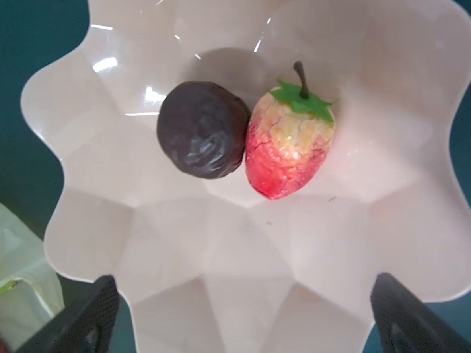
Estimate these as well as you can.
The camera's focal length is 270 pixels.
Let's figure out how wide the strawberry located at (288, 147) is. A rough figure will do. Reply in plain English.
Somewhere near 6 cm.
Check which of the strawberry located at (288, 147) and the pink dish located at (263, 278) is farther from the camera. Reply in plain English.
Looks like the pink dish.
